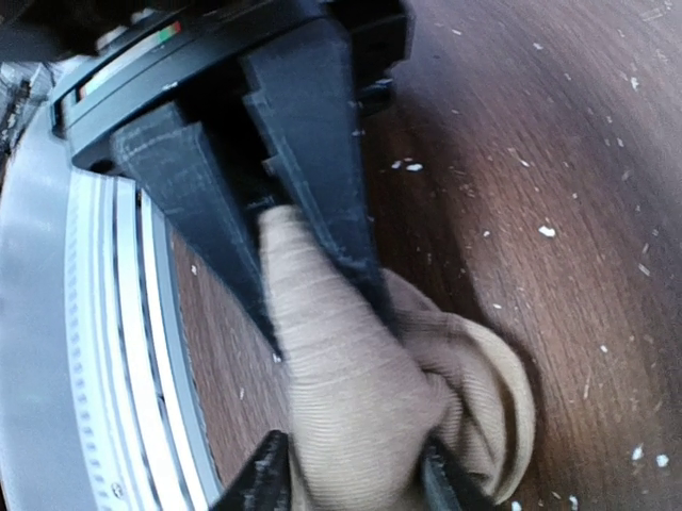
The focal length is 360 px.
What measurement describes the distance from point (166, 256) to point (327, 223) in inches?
5.33

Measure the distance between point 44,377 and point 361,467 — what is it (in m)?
0.319

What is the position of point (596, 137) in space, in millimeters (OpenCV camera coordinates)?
(83, -38, 96)

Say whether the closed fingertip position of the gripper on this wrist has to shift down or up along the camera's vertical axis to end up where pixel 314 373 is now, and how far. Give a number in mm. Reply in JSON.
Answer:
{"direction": "up", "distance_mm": 31}

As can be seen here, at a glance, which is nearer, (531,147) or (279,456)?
(279,456)

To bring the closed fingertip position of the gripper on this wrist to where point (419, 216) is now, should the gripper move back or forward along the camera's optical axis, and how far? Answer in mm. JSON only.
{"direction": "forward", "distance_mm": 26}

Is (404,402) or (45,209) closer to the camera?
(404,402)

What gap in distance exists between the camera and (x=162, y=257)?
0.572ft

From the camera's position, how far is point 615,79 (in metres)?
0.095

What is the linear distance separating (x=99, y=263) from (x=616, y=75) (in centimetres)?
29.3

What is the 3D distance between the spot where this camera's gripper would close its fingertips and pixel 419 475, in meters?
0.027

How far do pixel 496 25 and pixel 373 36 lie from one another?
0.073 m

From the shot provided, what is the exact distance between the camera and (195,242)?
0.237 ft

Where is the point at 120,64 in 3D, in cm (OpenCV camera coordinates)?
(-5.2, -4.4, 6.5)

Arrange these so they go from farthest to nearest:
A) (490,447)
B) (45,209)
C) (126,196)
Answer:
(45,209) → (126,196) → (490,447)

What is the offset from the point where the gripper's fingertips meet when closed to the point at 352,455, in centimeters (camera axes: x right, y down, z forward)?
(0.0, -1.4, -2.7)

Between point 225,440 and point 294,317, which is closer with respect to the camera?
point 294,317

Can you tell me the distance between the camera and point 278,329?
0.072 meters

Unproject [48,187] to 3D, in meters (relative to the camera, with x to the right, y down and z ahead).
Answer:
(-0.322, -0.070, 0.296)

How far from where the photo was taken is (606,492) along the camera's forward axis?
0.073 m

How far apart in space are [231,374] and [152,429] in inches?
2.76

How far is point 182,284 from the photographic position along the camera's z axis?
0.534ft

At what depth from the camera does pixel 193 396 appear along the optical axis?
0.148 meters

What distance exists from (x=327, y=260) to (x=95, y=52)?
0.078 metres

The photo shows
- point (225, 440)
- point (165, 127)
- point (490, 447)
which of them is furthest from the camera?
point (225, 440)

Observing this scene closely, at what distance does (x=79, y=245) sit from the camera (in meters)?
0.224

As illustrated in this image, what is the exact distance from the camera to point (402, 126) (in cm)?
12.8
